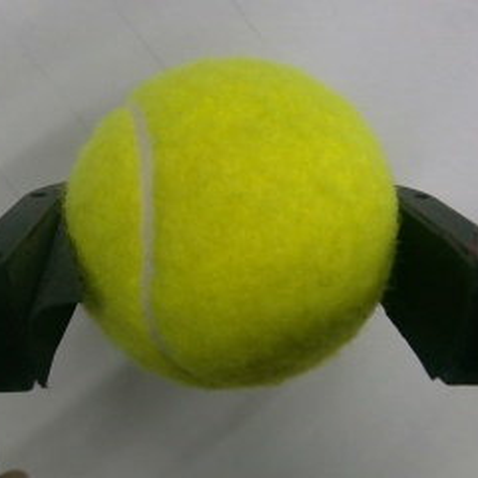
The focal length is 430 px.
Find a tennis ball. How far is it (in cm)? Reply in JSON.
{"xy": [232, 222], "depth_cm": 5.9}
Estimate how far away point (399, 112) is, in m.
0.14
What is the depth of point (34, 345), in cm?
7.7
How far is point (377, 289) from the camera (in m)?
0.07
